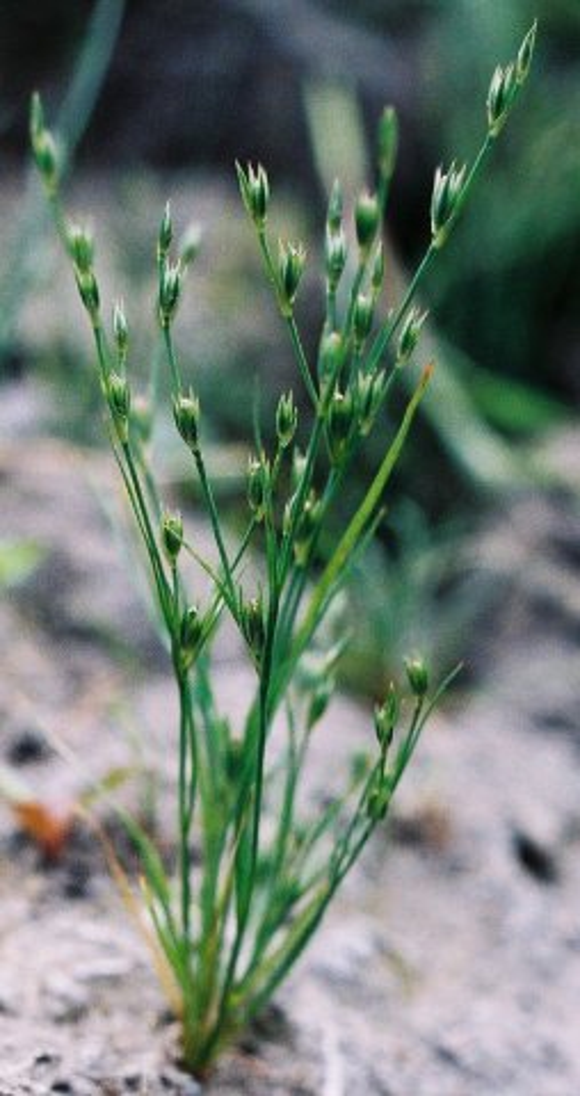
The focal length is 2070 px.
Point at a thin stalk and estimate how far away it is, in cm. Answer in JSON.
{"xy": [288, 323], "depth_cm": 14.4}
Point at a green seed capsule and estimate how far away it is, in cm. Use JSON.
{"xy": [446, 202], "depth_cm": 14.4}
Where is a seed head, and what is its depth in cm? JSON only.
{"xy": [44, 147], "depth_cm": 16.5}
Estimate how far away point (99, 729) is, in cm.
21.6
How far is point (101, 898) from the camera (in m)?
0.191
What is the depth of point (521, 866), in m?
0.219
